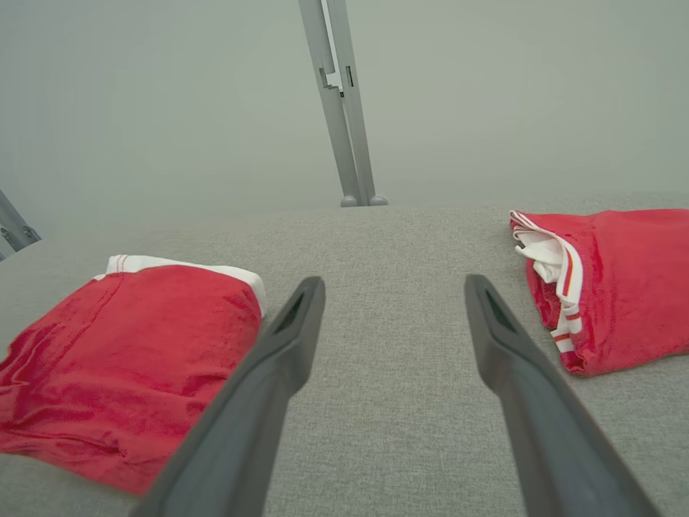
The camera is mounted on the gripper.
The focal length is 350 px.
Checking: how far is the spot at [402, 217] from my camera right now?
Close to 44 centimeters.
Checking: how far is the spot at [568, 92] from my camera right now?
Close to 57 centimeters.
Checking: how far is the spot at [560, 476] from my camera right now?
Close to 5 centimeters.
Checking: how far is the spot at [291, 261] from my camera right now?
Close to 39 centimeters.
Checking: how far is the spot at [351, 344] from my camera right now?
Close to 28 centimeters.
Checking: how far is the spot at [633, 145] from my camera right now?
Close to 59 centimeters.
